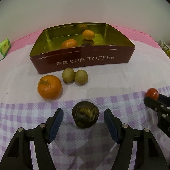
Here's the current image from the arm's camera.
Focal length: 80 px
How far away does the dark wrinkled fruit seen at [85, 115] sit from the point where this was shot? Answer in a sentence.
It's 0.099 meters away.
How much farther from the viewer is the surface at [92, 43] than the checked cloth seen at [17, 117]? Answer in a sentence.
I'd say 0.118 meters.
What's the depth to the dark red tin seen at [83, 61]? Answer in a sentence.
The camera is 0.160 meters from the dark red tin seen at [83, 61].
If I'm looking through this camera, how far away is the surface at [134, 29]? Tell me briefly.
Roughly 0.350 meters from the viewpoint.
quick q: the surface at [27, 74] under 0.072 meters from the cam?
No
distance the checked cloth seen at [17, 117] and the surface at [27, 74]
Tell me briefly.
0.105 meters
